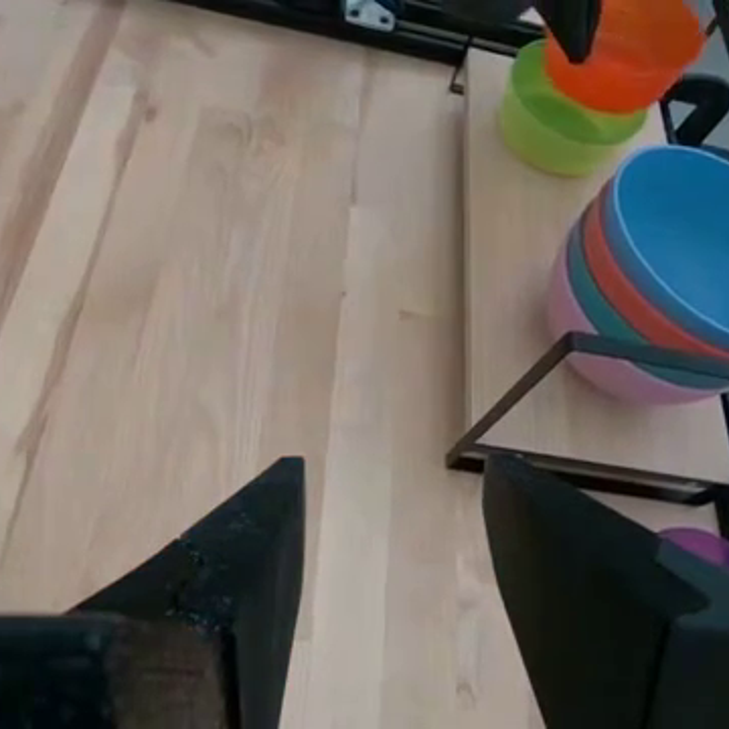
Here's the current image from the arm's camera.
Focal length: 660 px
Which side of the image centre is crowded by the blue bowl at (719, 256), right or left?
right

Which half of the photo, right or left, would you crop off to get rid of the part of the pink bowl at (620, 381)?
right

